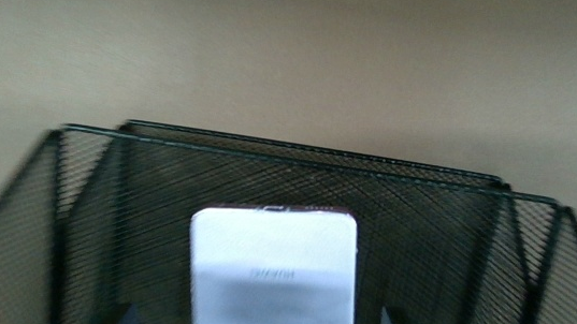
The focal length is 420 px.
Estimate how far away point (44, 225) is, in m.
0.195
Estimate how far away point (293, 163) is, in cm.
25.5
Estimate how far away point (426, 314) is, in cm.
27.2
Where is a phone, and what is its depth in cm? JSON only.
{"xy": [273, 293], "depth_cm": 18.4}
